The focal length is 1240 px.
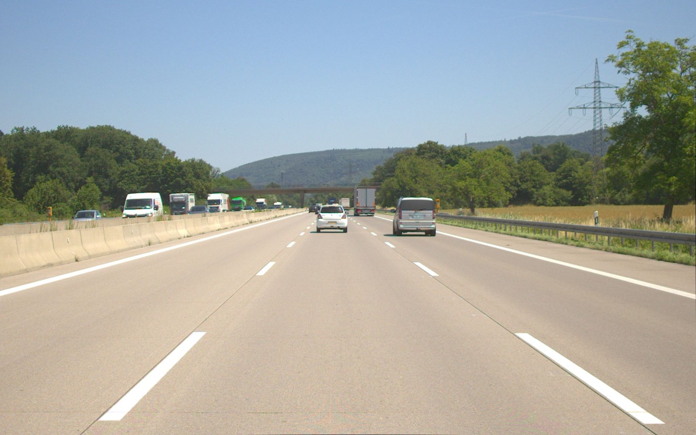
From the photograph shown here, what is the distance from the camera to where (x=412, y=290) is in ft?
71.3

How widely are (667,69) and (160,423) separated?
68802 millimetres

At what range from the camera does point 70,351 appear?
1278cm

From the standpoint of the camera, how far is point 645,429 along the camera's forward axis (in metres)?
8.42

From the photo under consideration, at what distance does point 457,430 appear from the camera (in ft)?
27.6

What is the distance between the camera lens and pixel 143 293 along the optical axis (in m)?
20.9

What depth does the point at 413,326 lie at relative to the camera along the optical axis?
1538 cm

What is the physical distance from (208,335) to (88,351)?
202 cm

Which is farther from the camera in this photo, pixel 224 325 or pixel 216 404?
pixel 224 325

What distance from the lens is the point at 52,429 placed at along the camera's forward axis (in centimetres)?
846

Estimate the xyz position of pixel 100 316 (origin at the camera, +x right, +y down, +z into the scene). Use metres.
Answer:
(-3.29, 1.38, 16.69)

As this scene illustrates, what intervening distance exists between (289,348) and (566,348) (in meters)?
2.94

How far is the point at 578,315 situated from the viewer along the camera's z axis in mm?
17019

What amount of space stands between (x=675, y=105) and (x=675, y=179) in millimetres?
4714

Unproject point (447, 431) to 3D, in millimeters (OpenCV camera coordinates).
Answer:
(685, 1458, 8366)

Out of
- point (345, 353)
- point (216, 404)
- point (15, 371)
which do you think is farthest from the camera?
point (345, 353)

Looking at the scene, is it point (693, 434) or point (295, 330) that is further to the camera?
point (295, 330)

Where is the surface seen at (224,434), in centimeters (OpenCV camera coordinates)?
(-80, 144, 815)

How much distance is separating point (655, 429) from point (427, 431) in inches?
61.6

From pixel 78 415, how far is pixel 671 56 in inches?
2603

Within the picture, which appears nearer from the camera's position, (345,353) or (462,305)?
(345,353)

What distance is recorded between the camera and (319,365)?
38.8 feet

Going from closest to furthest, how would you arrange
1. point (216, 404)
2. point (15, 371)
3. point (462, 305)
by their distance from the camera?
point (216, 404) < point (15, 371) < point (462, 305)
